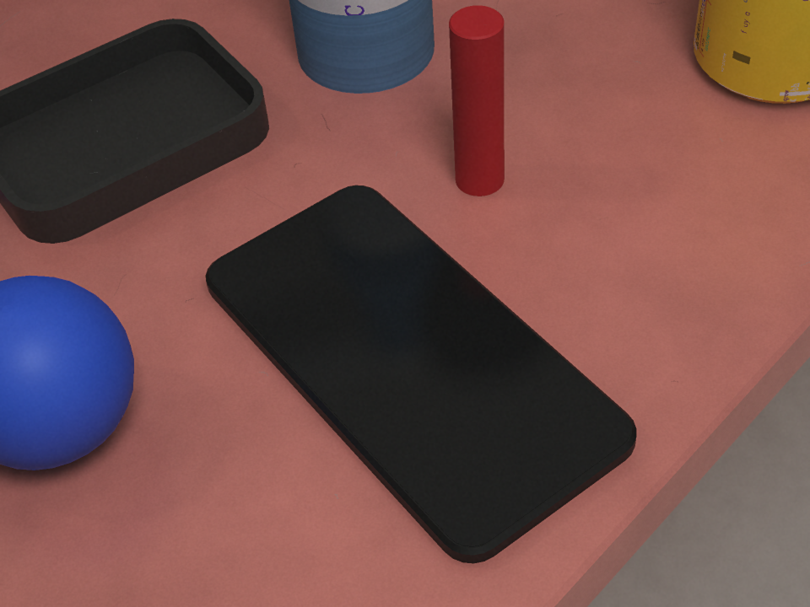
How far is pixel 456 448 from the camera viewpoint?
40.9 centimetres

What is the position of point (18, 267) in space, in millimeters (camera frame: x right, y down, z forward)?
(-146, -14, 485)

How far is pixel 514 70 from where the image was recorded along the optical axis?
1.784 feet

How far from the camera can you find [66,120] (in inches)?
21.07

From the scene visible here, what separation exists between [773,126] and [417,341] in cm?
18.0

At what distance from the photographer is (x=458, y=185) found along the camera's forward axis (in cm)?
49.7

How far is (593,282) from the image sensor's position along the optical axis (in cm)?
46.3

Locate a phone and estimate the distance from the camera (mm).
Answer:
(422, 371), 430 mm

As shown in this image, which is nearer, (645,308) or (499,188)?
(645,308)

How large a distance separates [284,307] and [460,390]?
0.238 ft

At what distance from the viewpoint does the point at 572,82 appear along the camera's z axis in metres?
0.536

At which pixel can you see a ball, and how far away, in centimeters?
[58,372], 38.3 centimeters

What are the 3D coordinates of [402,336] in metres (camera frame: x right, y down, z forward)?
(-0.001, 0.011, 0.441)

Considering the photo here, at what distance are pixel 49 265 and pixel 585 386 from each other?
20.8cm

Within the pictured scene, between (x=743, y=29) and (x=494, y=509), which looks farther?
(x=743, y=29)

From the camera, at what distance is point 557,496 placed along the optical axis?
1.298 feet

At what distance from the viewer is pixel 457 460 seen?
1.331ft

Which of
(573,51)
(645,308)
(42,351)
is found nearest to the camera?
(42,351)

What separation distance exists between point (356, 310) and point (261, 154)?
10.2 cm
